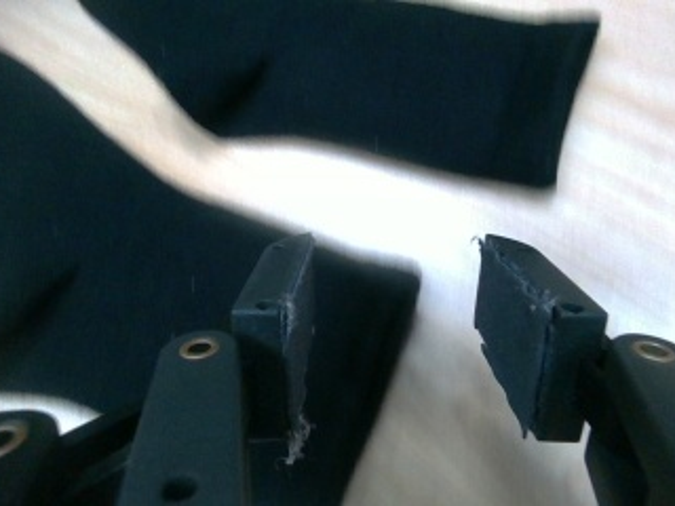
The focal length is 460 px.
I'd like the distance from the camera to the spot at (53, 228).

0.164 metres.

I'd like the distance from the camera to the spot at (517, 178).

0.145 metres.

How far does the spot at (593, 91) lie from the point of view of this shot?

0.155 metres.

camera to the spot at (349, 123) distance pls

0.163 metres.

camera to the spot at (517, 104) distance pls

0.152 metres.

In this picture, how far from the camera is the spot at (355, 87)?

0.167 metres.

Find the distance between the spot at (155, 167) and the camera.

0.171 metres.

